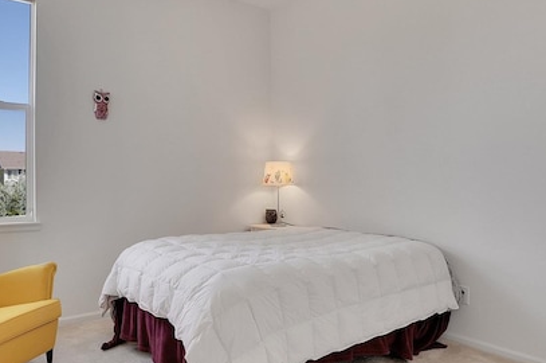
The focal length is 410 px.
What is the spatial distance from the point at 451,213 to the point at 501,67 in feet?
3.31

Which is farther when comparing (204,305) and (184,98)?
(184,98)

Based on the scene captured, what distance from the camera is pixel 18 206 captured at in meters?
2.91

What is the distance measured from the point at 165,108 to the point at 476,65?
2.45 meters

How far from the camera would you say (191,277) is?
2011 millimetres

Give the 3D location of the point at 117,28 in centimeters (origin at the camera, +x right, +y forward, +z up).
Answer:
(-134, 339, 131)

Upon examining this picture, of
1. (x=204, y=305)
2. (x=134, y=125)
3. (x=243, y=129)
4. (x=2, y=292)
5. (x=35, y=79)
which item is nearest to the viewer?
(x=204, y=305)

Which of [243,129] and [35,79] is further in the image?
[243,129]

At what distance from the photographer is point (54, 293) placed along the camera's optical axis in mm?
3008

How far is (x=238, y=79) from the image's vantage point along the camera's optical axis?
14.1 ft

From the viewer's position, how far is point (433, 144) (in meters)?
3.25

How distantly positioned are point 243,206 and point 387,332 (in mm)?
2187

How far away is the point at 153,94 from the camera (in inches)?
143

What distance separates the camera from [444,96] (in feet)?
10.5

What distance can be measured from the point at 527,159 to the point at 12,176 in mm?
3537

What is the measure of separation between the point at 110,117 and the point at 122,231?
0.98 metres

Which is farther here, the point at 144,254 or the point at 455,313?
the point at 455,313

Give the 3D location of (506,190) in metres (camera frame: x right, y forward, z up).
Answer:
(1.47, 2.90, -0.06)

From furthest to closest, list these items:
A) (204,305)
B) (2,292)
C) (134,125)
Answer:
(134,125) → (2,292) → (204,305)

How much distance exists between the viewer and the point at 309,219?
4.14 m

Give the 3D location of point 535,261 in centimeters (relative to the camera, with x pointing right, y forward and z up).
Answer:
(158, 278, -49)

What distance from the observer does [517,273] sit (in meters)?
2.87

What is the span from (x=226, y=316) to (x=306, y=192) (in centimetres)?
249
